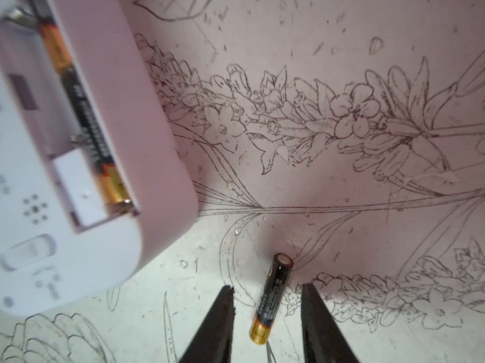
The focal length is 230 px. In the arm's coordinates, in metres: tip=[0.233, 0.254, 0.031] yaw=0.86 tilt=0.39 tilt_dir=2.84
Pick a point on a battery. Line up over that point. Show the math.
Battery: at (283, 262)
Going straight down, the gripper lands at: (273, 276)
Offset right in the picture ~ 0.004 m
Offset up in the picture ~ 0.005 m
Picture right, in the arm's axes = (cos(yaw), sin(yaw)) = (cos(0.86), sin(0.86)) = (0.652, 0.758)
Picture up, in the arm's axes = (-sin(yaw), cos(yaw)) = (-0.758, 0.652)
Move = offset right * picture right + offset up * picture up = 0.004 * (0.652, 0.758) + 0.005 * (-0.758, 0.652) = (-0.001, 0.006) m
Target = tip + move = (0.233, 0.254) + (-0.001, 0.006) = (0.232, 0.260) m
Distance to move = sqrt((-0.001)**2 + 0.006**2) = 0.006 m
Already lined up (within 0.02 m)? 0.006 < 0.02, so yes
